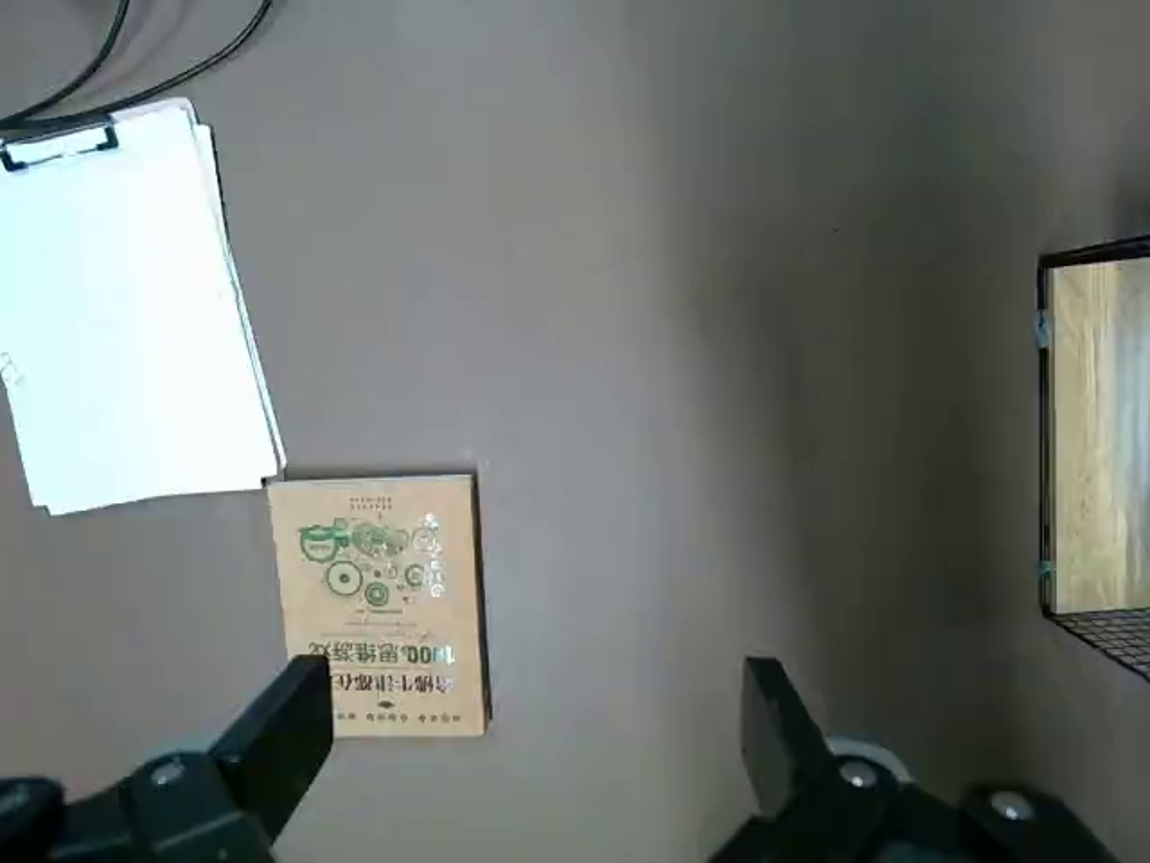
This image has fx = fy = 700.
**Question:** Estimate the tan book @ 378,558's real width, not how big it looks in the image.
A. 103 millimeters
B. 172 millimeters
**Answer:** B

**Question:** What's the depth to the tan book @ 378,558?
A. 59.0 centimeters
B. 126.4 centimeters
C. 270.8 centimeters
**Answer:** A

